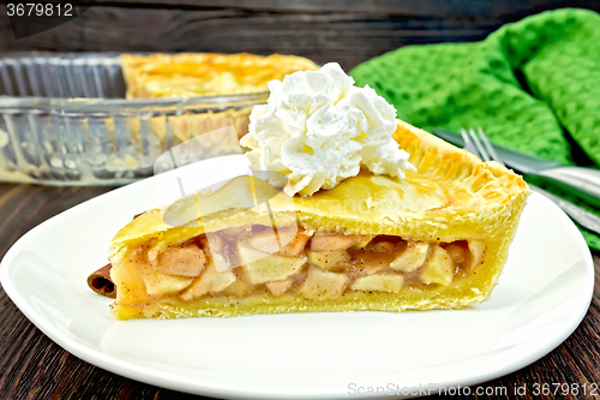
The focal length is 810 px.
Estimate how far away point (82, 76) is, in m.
0.421
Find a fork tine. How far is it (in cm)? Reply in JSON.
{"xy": [490, 147], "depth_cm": 33.2}
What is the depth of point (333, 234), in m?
0.240
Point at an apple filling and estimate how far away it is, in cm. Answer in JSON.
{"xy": [300, 263], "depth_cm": 24.4}
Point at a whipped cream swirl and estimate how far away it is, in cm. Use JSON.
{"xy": [323, 131], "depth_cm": 23.9}
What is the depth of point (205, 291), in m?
0.242
